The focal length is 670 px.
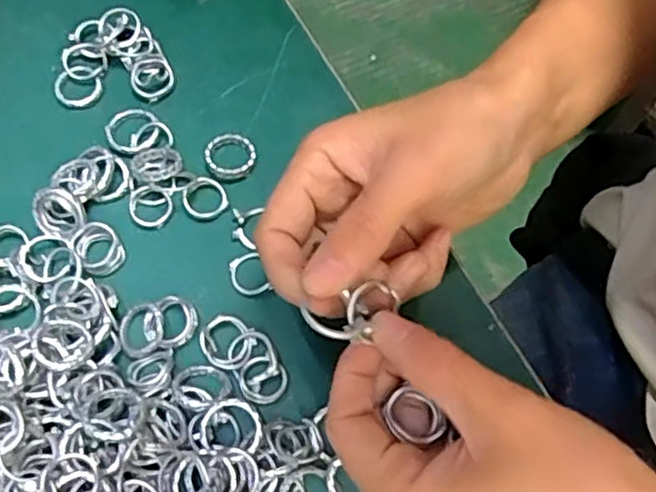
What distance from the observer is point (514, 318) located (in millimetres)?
440

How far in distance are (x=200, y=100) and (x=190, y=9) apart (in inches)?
2.29

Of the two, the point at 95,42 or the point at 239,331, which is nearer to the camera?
the point at 239,331

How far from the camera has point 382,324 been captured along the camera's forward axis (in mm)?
224

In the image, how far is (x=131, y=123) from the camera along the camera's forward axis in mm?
328

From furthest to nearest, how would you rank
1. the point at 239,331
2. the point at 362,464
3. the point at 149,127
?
the point at 149,127
the point at 239,331
the point at 362,464

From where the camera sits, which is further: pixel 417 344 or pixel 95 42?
pixel 95 42

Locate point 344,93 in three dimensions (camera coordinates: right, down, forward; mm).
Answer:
(8, -75, 335)

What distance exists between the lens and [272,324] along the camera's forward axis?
0.958 feet

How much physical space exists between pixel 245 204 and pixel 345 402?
0.408 feet

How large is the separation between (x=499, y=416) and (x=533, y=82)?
13.1 centimetres

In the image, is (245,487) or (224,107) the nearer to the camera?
(245,487)

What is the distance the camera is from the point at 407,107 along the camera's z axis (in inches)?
9.54

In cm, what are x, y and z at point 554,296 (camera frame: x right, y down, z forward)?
(14.6, 3.3, 43.2)

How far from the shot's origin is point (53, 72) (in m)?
0.34

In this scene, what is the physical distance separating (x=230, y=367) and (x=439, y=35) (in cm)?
109.6

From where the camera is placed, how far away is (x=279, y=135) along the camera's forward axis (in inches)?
12.76

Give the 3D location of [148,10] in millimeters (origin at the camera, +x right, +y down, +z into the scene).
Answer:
(-96, -125, 356)

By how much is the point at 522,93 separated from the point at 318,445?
157 mm

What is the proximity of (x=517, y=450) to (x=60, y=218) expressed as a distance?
22.6 cm

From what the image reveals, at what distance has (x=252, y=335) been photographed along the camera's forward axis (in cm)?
28.5

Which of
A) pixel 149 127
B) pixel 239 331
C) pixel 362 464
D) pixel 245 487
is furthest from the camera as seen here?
pixel 149 127

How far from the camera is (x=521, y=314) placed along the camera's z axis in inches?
17.27
